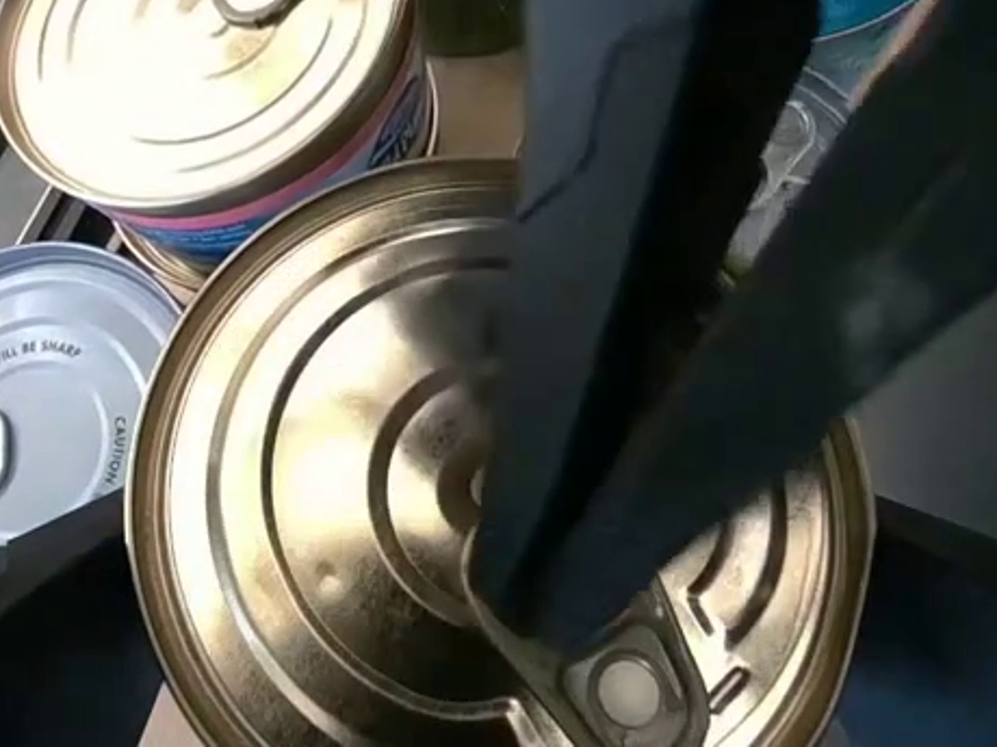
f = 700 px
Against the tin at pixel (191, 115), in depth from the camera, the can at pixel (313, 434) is closer.
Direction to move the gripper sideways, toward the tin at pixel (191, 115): left.
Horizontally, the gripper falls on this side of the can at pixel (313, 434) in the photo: right
